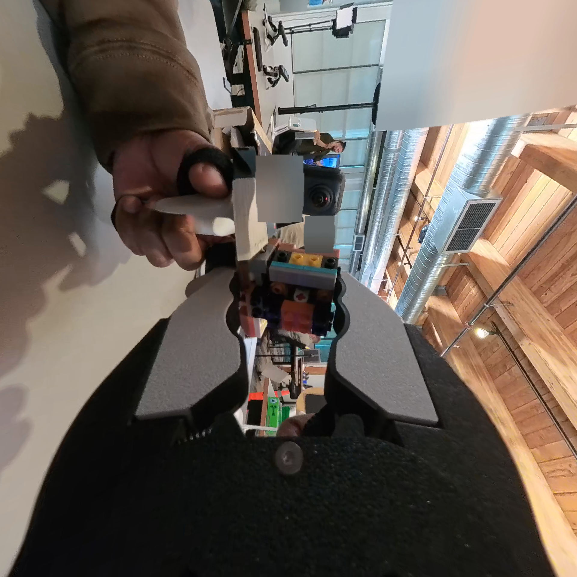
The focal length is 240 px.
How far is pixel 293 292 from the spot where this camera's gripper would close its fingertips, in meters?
0.02

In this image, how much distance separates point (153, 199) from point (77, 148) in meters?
0.08

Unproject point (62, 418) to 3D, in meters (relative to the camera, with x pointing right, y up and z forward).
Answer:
(-0.160, -0.092, 0.171)

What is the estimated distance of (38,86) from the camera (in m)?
0.16

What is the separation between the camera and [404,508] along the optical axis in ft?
0.14

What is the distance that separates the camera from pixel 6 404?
5.51 inches

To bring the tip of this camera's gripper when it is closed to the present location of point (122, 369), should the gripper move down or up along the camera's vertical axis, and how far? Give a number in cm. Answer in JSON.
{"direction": "down", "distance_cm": 3.2}

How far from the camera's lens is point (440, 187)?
13.266 ft

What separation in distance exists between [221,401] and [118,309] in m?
0.21

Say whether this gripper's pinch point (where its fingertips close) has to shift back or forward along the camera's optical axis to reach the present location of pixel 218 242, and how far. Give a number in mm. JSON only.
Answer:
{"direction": "forward", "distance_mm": 60}

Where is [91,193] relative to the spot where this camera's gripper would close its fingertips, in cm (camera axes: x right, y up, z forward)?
(-16.2, 7.0, 5.5)

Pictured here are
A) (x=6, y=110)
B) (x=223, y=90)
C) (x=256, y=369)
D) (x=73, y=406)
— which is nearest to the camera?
(x=6, y=110)

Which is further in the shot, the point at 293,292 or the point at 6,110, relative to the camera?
the point at 6,110

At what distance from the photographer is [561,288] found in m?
2.30

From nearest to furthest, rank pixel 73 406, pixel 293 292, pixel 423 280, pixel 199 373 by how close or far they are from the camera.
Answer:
1. pixel 199 373
2. pixel 293 292
3. pixel 73 406
4. pixel 423 280

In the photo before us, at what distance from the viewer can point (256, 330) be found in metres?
0.14

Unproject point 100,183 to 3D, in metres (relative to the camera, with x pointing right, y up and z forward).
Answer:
(-0.161, 0.090, 0.207)

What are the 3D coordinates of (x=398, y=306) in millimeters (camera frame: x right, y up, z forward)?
(1924, -312, 4229)

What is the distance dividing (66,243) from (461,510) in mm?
246

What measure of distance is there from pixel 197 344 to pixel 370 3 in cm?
642.4

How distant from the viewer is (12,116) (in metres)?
0.15

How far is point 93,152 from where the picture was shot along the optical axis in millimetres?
201

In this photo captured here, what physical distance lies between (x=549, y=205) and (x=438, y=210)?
0.93 m

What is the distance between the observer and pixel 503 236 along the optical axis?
2961 mm

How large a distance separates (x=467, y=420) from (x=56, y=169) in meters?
0.26

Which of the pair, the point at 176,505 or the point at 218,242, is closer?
the point at 176,505

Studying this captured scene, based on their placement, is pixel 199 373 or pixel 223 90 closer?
pixel 199 373
